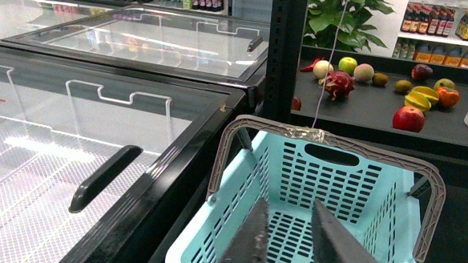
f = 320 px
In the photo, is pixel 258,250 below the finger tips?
Yes.
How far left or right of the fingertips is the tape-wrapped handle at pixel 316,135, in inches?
2.5in to the right.
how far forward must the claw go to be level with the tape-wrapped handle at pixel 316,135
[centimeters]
Around 27.4cm.
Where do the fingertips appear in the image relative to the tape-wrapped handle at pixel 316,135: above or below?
Below.
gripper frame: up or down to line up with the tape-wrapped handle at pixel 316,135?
Down.
